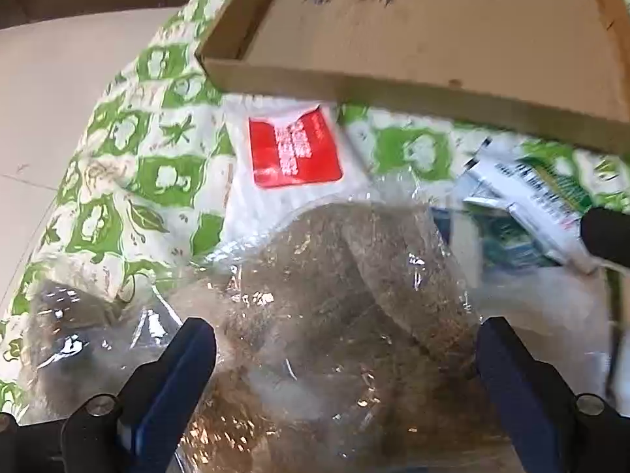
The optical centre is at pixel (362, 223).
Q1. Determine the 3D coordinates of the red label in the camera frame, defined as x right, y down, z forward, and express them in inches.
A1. (-1.0, -1.1, 7.2)

